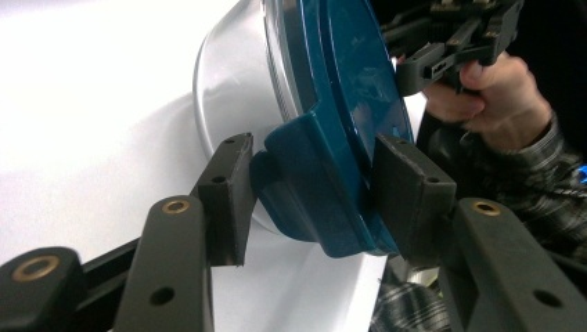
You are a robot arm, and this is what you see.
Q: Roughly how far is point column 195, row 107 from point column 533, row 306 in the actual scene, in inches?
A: ~6.3 inches
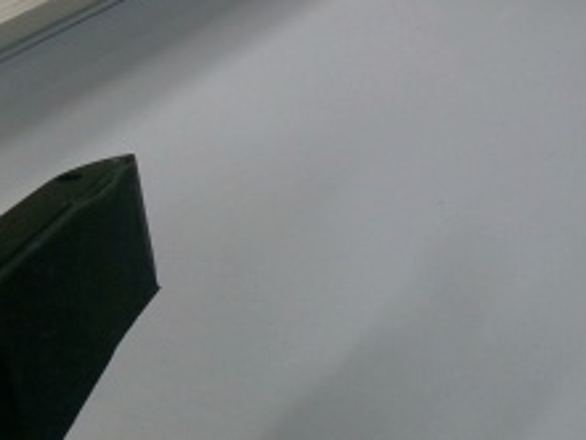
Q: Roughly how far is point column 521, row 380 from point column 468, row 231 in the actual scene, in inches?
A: ~1.9 inches
